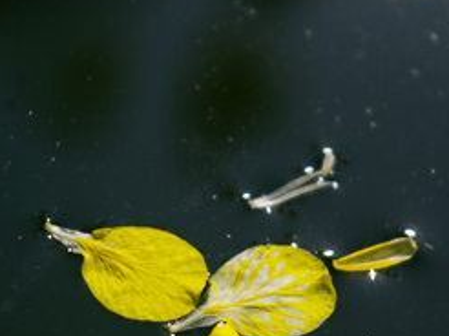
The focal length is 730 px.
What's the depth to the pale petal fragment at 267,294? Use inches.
Depth: 2.4 inches.
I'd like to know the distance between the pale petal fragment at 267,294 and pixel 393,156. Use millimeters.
I get 17 millimeters.
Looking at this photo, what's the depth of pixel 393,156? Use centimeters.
The camera is 6.5 centimeters from pixel 393,156.
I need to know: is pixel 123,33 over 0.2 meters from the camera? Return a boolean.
false
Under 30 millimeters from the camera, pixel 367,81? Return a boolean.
false
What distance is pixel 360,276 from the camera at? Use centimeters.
Approximately 6.3 centimeters.
